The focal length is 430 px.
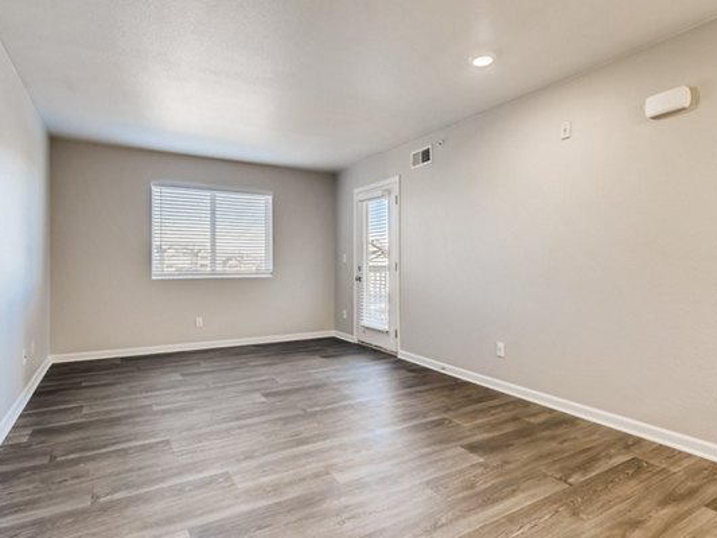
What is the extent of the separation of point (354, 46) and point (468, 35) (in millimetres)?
719

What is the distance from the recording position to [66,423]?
3.04m

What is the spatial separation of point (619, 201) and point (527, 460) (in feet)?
5.92

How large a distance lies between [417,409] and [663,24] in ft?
9.71

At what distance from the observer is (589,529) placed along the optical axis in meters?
1.80

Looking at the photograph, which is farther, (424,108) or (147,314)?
(147,314)

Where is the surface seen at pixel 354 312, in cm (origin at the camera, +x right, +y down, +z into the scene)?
(-5, 62, 606)

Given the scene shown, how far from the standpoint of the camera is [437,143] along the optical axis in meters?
4.49

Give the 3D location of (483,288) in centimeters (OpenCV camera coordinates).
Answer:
(116, 18, 395)

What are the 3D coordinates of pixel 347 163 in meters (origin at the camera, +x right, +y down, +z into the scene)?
(-0.15, -1.48, 5.97)

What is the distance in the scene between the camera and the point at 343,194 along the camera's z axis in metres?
6.33

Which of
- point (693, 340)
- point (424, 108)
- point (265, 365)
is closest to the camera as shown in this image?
point (693, 340)

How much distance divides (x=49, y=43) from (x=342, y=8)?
192cm

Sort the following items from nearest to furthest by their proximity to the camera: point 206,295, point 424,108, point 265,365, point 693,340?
point 693,340 → point 424,108 → point 265,365 → point 206,295

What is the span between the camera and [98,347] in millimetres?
5080

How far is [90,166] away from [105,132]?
2.27ft

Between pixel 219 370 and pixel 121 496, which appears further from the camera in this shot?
pixel 219 370

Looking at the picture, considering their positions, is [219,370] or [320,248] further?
[320,248]

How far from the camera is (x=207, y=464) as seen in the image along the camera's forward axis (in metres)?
2.40

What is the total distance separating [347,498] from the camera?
2.05 meters

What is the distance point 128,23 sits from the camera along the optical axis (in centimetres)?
250

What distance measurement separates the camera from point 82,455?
8.30ft

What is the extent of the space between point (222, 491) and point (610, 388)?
2.57m
